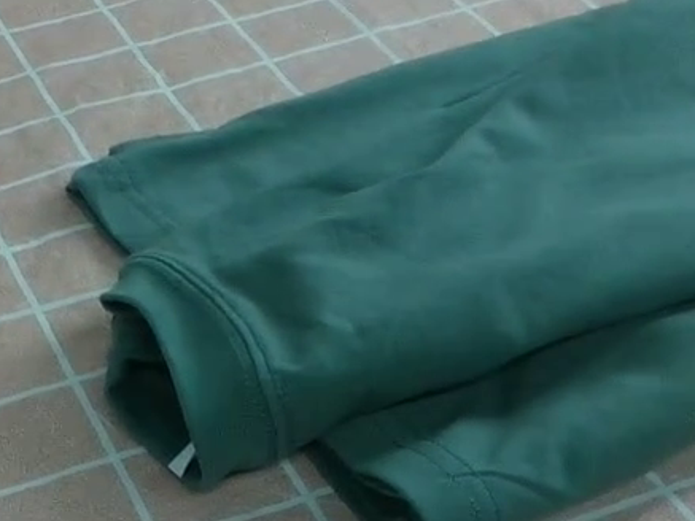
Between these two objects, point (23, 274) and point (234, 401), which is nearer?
point (234, 401)

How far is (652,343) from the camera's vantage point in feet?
1.425

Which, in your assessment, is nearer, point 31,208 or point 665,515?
point 665,515

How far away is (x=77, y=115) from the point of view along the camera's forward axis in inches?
23.30

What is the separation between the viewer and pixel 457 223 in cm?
46.6

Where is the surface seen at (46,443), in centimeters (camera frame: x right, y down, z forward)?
(-9.3, 5.7, 44.1)

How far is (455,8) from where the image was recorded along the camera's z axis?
0.665 meters

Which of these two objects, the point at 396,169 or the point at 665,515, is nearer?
the point at 665,515

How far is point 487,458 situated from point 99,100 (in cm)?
27.1

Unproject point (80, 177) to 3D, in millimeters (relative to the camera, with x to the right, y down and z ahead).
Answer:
(-100, -32, 536)

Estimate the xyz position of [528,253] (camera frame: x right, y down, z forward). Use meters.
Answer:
(0.053, -0.002, 0.447)

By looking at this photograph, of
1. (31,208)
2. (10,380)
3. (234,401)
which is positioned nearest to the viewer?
(234,401)

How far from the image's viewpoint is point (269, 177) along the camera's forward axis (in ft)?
1.799

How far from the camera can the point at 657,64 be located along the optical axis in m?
0.538

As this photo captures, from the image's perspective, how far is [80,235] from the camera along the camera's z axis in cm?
52.5

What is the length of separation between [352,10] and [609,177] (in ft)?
0.696

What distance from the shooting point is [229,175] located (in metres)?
0.548

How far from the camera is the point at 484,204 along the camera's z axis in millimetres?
475

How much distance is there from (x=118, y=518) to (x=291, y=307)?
82 millimetres

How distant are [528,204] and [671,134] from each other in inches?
2.59

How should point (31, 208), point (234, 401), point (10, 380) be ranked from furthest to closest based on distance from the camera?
point (31, 208)
point (10, 380)
point (234, 401)

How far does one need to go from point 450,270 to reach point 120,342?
0.341 feet

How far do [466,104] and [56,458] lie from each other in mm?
207
